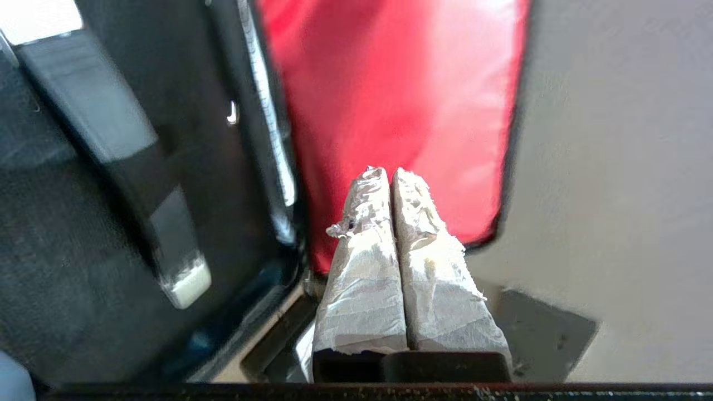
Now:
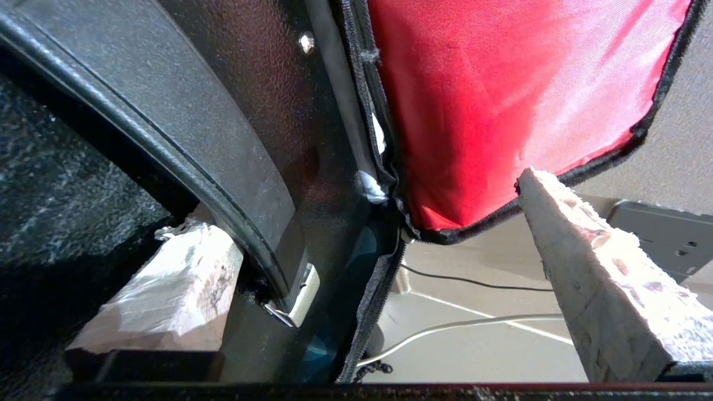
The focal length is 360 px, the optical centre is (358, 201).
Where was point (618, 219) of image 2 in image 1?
[504, 307]
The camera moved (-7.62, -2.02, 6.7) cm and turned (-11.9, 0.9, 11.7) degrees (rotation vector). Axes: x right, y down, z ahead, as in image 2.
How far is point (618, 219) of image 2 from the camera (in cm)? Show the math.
Match in image 1: (504, 307)
Lens distortion: small
Without the rotation = (504, 307) rotated by (11.9, -0.9, -11.7) degrees = (504, 200)
Shift in x = 504 − 618 = -114 px
Pixels from centre = 504 − 358 = 146 px
Depth = (focal length × move right − pixels from centre × move ahead) / shift = (360 × (-7.62) − 146 × 6.7) / (-114) = (-2743.2 − 978.2) / (-114) = -3721.4 / (-114) = 32.6 cm
